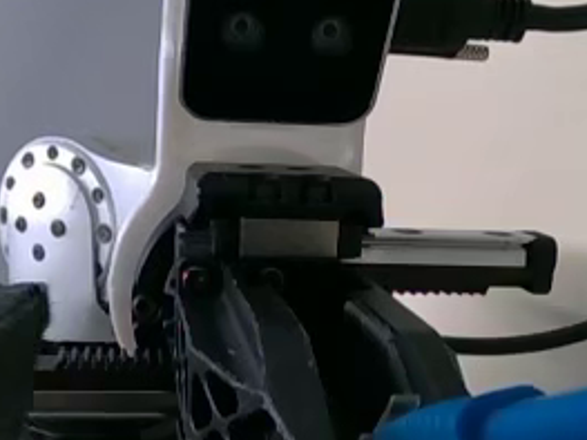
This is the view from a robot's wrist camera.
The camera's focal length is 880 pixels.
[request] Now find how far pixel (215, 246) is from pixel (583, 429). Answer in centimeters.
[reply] 10.6 cm
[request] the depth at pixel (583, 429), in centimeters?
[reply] 7.2 cm
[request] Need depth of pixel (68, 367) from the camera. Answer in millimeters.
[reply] 249 mm
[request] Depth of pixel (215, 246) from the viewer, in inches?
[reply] 6.7 in
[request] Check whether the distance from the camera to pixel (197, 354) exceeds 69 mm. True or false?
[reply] True
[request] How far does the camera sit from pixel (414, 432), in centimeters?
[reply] 8.9 cm
